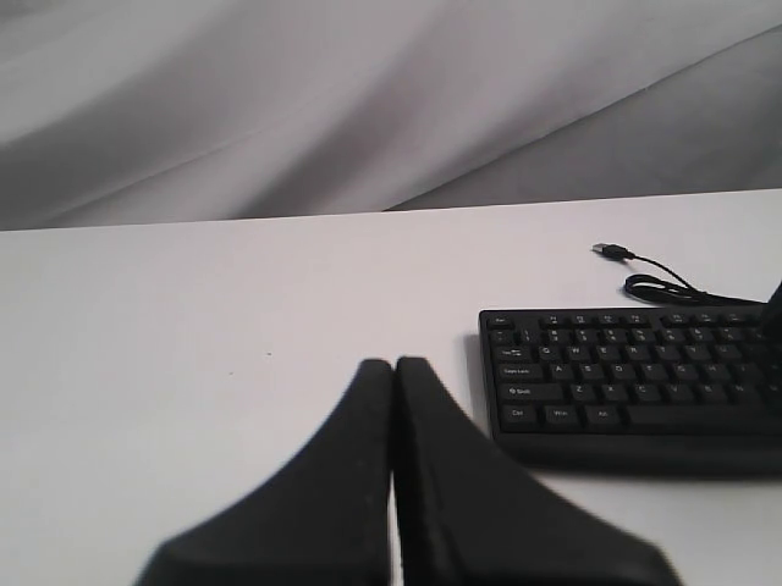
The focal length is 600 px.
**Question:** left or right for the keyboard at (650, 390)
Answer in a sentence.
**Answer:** Aligning the TCP with the keyboard requires a shift to the right.

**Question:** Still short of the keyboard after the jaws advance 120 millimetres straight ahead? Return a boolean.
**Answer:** True

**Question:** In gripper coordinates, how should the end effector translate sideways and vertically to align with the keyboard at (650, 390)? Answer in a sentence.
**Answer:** The gripper should go 152 millimetres to the right and 122 millimetres down.

